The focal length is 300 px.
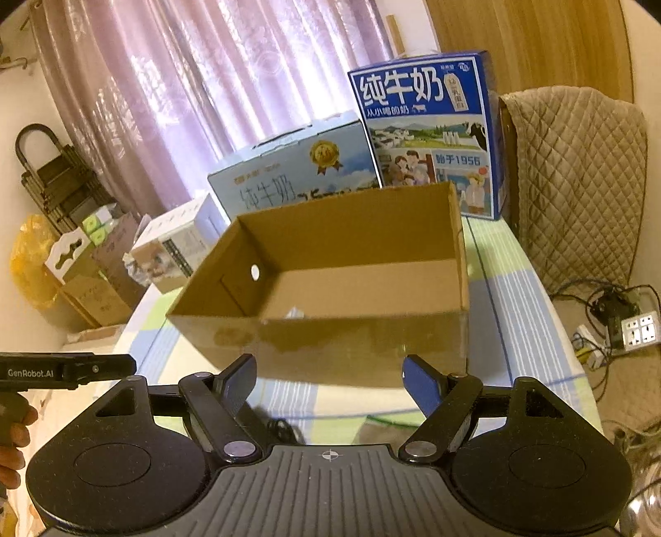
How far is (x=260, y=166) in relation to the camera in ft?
1.523

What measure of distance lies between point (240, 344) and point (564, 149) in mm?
644

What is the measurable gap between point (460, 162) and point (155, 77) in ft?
4.844

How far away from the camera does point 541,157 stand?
0.450m

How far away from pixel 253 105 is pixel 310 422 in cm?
135.1

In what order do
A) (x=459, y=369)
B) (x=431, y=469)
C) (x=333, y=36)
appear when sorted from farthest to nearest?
(x=333, y=36) → (x=459, y=369) → (x=431, y=469)

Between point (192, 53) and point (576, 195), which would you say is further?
point (192, 53)

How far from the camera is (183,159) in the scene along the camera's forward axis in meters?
1.390

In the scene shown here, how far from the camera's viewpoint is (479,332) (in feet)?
1.087

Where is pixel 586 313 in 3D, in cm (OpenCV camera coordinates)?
(65.0, 6.9, 58.2)

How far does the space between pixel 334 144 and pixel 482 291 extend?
306 millimetres

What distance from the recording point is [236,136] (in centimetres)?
130.0

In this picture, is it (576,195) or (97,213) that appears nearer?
(576,195)

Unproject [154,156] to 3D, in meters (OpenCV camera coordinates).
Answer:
(-0.949, -0.697, 1.370)

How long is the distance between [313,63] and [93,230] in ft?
4.243

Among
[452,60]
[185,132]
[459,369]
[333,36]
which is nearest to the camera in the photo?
[459,369]

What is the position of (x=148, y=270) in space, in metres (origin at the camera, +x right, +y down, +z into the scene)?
(-0.392, -0.034, 0.586)

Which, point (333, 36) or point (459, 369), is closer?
point (459, 369)

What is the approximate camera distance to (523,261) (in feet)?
1.246

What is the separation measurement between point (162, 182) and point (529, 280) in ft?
5.696

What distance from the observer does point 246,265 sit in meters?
0.485

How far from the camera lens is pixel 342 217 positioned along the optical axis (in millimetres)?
427

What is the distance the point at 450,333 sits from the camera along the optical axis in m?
0.229
